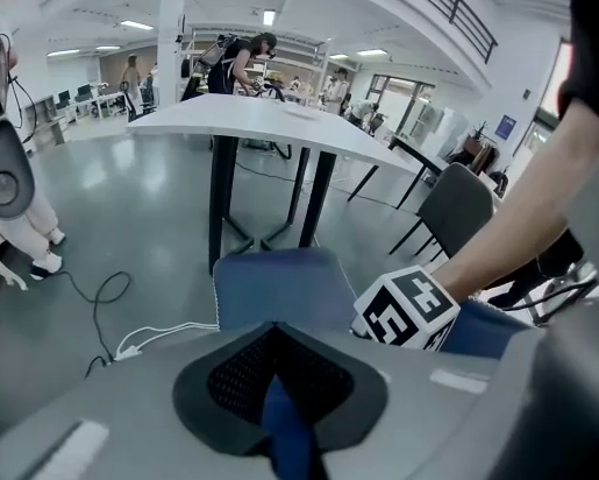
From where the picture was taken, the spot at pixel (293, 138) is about 30.7 cm away.
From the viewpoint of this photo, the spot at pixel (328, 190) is 178.8 cm away.
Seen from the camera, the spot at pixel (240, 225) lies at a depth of 110.5 cm.
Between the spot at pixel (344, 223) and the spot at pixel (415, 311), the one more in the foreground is the spot at pixel (415, 311).
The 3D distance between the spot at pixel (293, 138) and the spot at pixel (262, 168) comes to 161.6 cm.
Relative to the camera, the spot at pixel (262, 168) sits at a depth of 176.9 cm.
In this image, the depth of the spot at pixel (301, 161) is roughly 89.1 cm.
